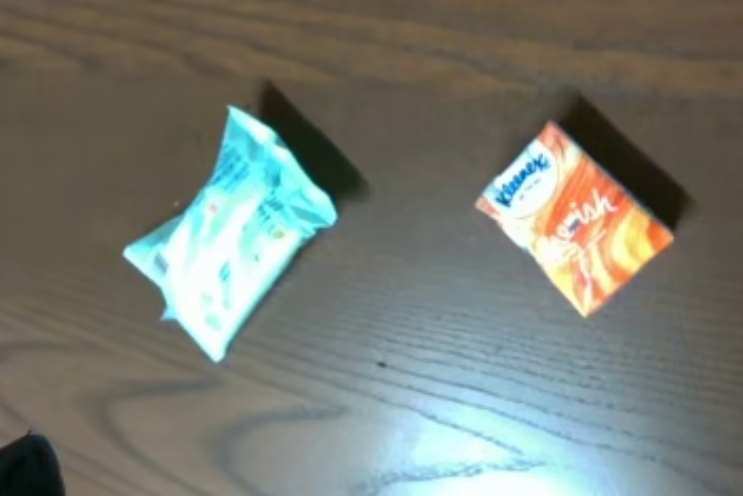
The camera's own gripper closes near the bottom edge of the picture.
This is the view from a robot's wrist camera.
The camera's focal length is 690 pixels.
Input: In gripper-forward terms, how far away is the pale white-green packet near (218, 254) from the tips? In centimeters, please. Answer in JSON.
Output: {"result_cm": 25.9}
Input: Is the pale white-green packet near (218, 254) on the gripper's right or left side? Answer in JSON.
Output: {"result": "left"}
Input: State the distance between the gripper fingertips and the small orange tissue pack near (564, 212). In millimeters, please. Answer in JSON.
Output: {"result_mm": 218}
